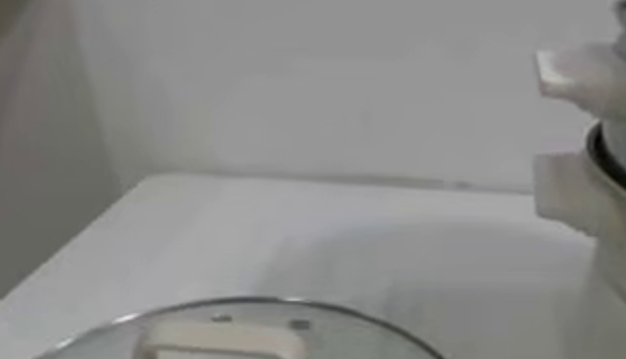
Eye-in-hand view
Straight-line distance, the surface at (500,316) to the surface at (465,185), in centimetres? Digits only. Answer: 24.5
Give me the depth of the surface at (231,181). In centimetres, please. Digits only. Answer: 71.7
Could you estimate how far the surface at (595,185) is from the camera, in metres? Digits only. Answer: 0.323
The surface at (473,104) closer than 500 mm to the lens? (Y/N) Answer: N.
